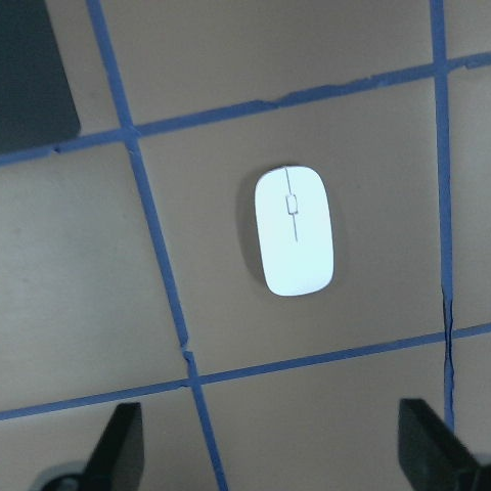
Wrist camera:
### Relative to the gripper, is the mouse on the left?
(A) Yes
(B) No
B

### Tell me whether the mouse is above or below the gripper axis in the wrist view, and how far.
(A) down by 6.6 centimeters
(B) up by 6.6 centimeters
B

### If we only count the gripper's forward direction, how far is the mouse from the fingertips?
(A) 22.3 centimeters
(B) 15.4 centimeters
(C) 32.3 centimeters
A

